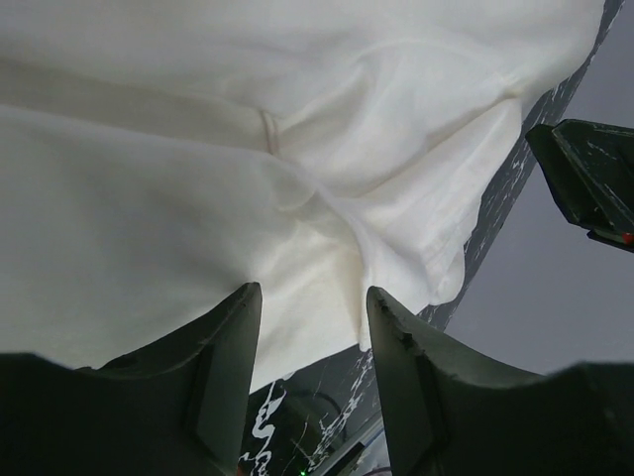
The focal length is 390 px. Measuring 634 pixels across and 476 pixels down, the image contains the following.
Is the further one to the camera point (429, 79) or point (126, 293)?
point (429, 79)

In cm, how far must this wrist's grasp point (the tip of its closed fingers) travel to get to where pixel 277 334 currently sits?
4.3

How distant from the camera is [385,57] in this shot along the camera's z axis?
0.14 metres

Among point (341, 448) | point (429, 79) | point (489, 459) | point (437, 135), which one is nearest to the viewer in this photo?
point (489, 459)

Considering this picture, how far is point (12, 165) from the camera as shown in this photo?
75 mm

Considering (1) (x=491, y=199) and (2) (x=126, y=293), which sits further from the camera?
(1) (x=491, y=199)

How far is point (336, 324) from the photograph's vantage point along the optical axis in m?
0.21

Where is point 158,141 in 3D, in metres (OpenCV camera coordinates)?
(-0.039, -0.025, 0.095)

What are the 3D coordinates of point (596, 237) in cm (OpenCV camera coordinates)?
(20.1, -0.3, 27.5)

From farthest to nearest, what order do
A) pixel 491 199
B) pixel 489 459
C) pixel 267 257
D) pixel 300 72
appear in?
pixel 491 199 > pixel 267 257 > pixel 300 72 > pixel 489 459

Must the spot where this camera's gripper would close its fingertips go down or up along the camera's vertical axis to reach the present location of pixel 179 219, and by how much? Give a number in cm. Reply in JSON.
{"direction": "up", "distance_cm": 2.6}

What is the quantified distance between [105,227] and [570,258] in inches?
22.34

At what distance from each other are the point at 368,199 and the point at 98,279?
10.9 centimetres

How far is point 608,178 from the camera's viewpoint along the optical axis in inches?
9.17

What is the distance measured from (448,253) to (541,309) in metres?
0.34

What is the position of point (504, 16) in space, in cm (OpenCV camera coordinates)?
(9.5, -11.5, 19.5)

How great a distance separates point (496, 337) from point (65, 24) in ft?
2.13

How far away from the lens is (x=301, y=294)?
0.18 metres

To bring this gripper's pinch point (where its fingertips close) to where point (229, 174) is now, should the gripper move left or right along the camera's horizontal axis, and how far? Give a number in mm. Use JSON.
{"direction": "left", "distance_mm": 24}

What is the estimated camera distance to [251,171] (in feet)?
0.39

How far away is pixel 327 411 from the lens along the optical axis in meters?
0.35

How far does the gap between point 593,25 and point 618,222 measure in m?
0.13

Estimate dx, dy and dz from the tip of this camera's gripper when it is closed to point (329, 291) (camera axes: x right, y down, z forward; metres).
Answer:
(0.007, 0.005, 0.044)

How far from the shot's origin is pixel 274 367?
0.19 metres

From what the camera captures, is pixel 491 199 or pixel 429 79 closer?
pixel 429 79

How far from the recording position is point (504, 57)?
0.21 meters
